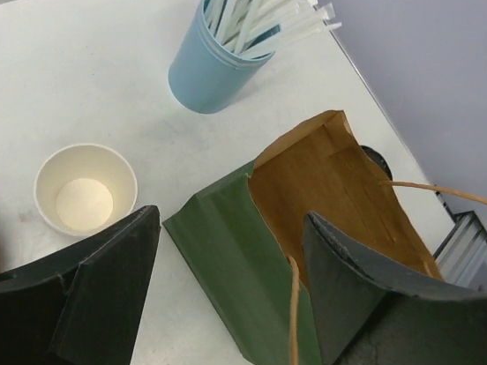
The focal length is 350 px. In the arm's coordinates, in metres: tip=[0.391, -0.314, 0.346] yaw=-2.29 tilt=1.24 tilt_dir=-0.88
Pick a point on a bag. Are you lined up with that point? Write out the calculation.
Bag: pixel (236, 232)
Going straight down, the gripper lands at: (130, 263)
Error right in the picture ≈ 0.057 m
Error up in the picture ≈ 0.015 m
Picture right, in the arm's axes = (cos(yaw), sin(yaw)) = (cos(-2.29), sin(-2.29)) = (-0.659, -0.752)
Picture up, in the arm's axes = (-sin(yaw), cos(yaw)) = (0.752, -0.659)
Move = error right × picture right + error up × picture up = 0.057 × (-0.659, -0.752) + 0.015 × (0.752, -0.659) = (-0.026, -0.053) m
Target = tip + move = (0.391, -0.314) + (-0.026, -0.053) = (0.365, -0.367) m
Length of the move = √((-0.026)² + (-0.053)²) = 0.059 m
Lined up (within 0.02 m)? 0.059 ≥ 0.02, so no
